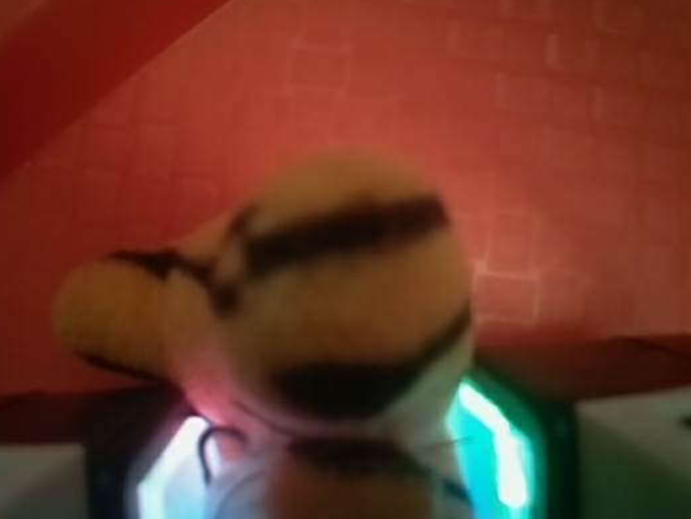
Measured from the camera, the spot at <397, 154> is 7 cm away.
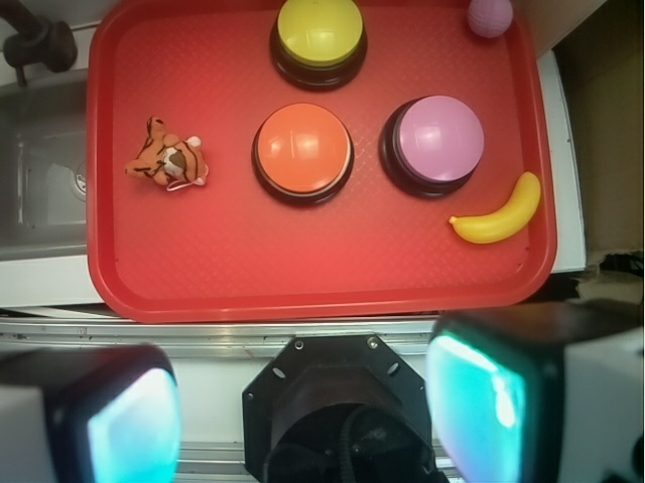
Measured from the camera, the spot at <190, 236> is 29 cm away.
